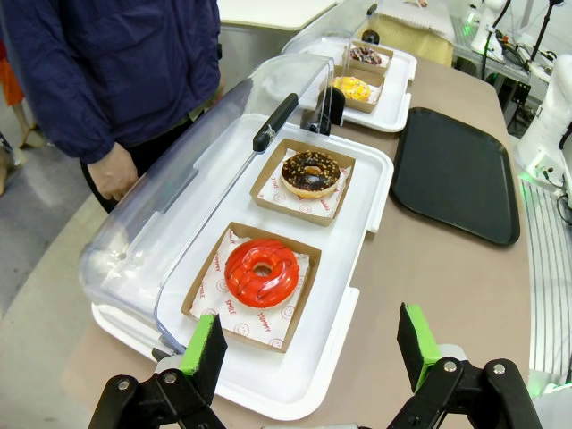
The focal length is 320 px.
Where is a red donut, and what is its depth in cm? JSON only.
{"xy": [259, 290], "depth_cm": 36.7}
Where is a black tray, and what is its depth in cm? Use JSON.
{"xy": [451, 178], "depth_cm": 56.4}
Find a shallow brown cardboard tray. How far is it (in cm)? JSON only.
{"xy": [241, 230], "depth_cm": 43.2}
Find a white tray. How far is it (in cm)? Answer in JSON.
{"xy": [282, 386], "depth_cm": 33.1}
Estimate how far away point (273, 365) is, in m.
0.35
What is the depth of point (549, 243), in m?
0.65
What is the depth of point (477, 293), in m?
0.42
